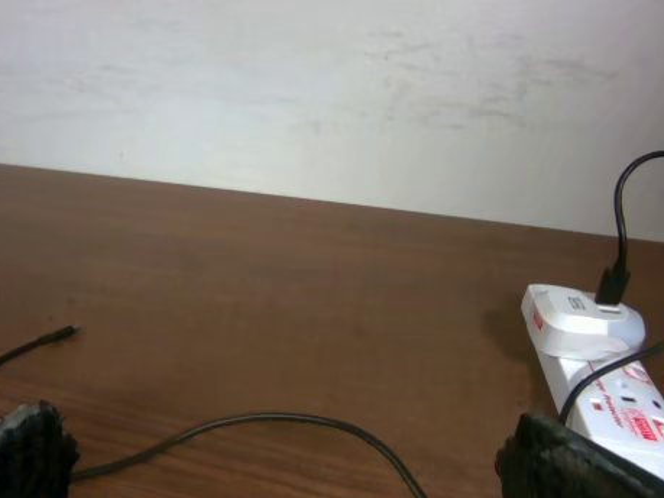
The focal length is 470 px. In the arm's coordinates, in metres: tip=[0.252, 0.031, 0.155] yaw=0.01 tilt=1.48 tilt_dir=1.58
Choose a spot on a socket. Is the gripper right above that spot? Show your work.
Socket: at (621, 391)
Where the gripper would land: below the image
Offset right in the image ≈ 0.222 m
Offset up in the image ≈ 0.161 m
Image right, in the arm's axes = (cos(yaw), sin(yaw)) = (cos(0.01), sin(0.01)) = (1.000, 0.010)
Image up, in the arm's axes = (-sin(yaw), cos(yaw)) = (-0.010, 1.000)
Move = offset right × image right + offset up × image up = 0.222 × (1.000, 0.010) + 0.161 × (-0.010, 1.000) = (0.220, 0.163) m
New position = tip + move = (0.252, 0.031) + (0.220, 0.163) = (0.472, 0.194) m
Length of the move = √(0.220² + 0.163²) = 0.274 m
Lined up (within 0.02 m)? 0.274 ≥ 0.02, so no
